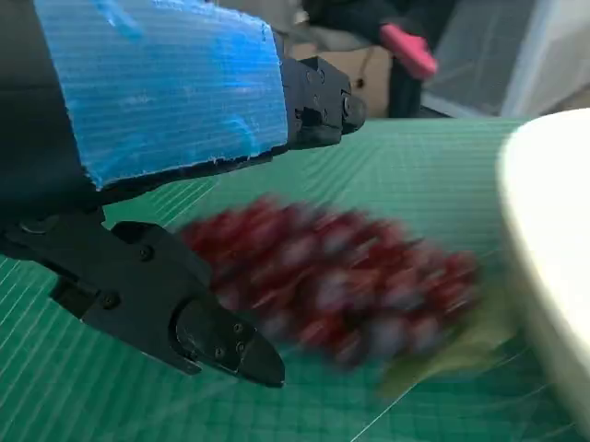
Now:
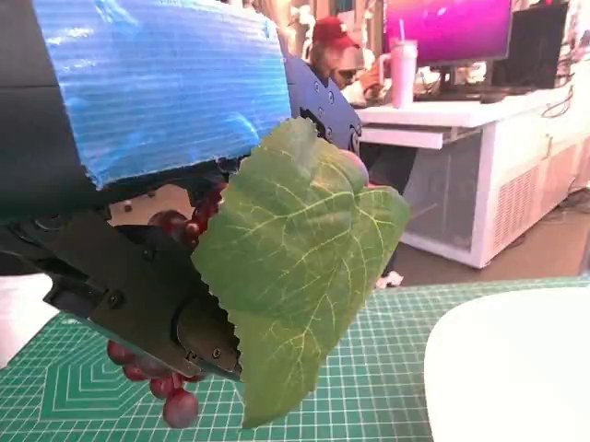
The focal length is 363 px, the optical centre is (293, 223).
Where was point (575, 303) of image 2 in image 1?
out of view
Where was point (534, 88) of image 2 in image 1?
out of view
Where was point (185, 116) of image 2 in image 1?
moved
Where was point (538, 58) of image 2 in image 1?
out of view
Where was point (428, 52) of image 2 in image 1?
out of view
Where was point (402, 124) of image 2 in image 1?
out of view
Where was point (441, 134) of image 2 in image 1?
out of view
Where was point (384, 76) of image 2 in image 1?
out of view
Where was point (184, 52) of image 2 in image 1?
moved
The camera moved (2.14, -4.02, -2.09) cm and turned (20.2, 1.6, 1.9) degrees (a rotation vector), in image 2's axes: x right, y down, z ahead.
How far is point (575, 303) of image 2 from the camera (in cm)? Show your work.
Same point in image 1: out of view, so can't triangulate
Estimated depth ≈ 24.8 cm
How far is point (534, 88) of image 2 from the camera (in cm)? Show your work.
Same point in image 1: out of view, so can't triangulate
Estimated depth ≈ 169.7 cm
